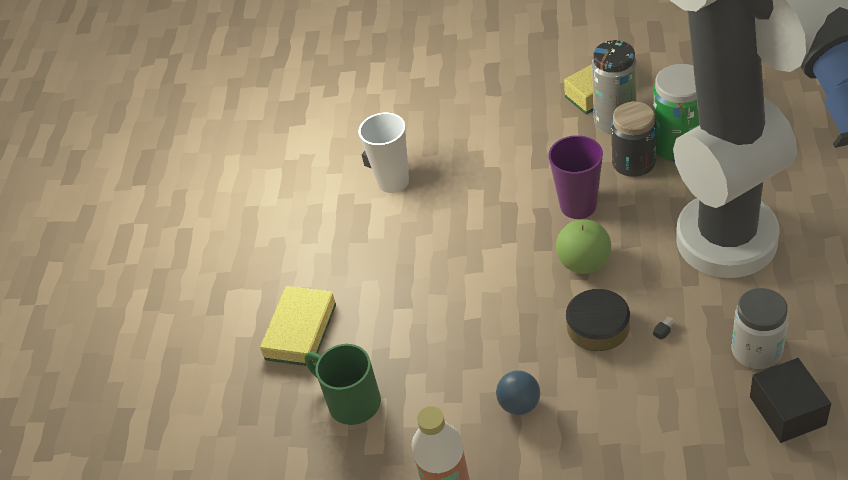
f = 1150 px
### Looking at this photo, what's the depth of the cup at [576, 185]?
Depth: 1.64 meters.

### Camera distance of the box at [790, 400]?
The box at [790, 400] sits about 1.39 meters away.

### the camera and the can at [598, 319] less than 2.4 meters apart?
yes

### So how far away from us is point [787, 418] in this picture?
1.38 meters from the camera.

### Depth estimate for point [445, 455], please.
1.31 meters, roughly.

